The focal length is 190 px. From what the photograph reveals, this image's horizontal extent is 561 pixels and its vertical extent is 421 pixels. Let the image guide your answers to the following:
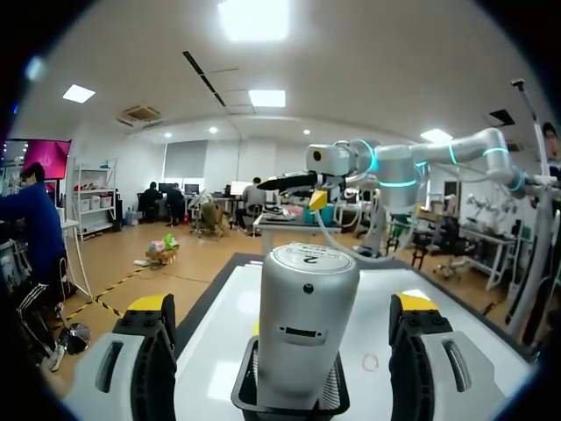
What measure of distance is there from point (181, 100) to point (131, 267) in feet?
9.524

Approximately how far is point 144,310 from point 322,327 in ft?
0.275

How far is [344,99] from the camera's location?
256.2 centimetres

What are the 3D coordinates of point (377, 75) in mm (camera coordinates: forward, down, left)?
(1669, -1843, -1203)

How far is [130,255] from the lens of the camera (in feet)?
6.614

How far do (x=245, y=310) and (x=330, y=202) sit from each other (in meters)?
0.263

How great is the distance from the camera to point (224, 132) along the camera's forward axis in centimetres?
427.3

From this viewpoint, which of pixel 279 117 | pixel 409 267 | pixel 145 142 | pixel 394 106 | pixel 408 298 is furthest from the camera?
pixel 145 142

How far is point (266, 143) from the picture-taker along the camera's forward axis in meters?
4.665

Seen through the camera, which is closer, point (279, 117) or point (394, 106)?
point (394, 106)

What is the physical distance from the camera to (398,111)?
2.470m

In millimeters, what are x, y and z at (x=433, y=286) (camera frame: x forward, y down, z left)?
(400, 211, -451)

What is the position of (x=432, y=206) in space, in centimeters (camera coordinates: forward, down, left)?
(328.8, -24.3, -340.3)

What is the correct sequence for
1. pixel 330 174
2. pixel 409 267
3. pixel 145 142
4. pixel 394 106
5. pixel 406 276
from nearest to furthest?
1. pixel 330 174
2. pixel 406 276
3. pixel 409 267
4. pixel 394 106
5. pixel 145 142

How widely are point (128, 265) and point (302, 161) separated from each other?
4.436 meters

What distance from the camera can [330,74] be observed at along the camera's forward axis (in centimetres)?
188.6

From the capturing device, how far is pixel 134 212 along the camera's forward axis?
3.713 metres

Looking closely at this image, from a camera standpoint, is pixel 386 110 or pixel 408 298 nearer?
pixel 408 298

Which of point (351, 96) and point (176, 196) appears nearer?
point (351, 96)

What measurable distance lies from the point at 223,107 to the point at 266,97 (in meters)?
0.954

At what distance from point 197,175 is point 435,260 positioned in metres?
6.109

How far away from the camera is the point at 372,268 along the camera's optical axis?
22.16 inches

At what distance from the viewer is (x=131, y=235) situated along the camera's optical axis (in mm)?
2881
